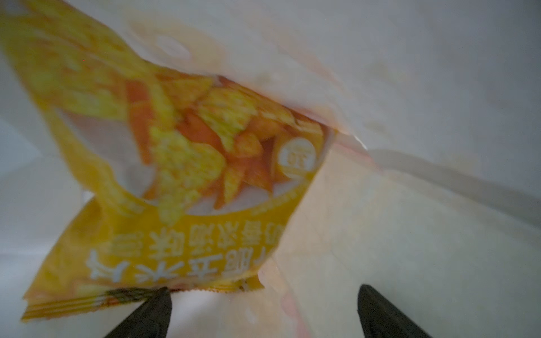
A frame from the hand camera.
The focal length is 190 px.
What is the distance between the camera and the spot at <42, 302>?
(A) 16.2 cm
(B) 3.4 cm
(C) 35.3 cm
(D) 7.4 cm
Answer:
D
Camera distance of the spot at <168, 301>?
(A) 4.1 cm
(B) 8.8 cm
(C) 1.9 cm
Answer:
B
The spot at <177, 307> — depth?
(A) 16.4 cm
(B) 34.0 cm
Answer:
A
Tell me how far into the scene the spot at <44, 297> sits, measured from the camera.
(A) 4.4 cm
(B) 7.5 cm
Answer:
B
